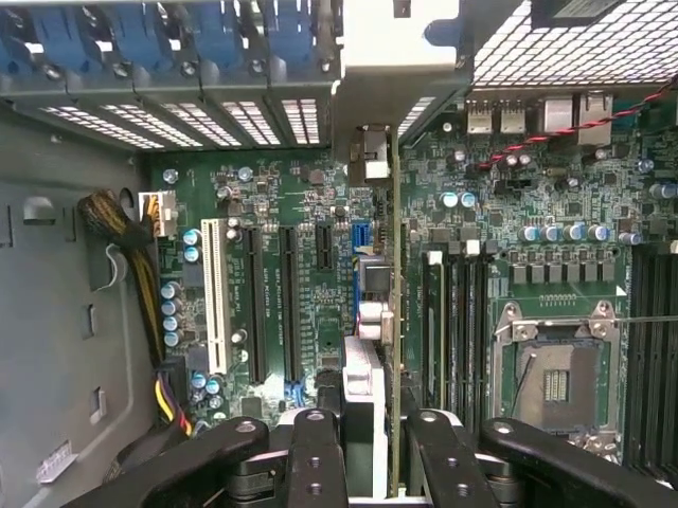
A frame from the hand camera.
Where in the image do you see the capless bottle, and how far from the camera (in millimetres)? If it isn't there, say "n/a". n/a
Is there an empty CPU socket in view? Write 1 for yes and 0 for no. 1
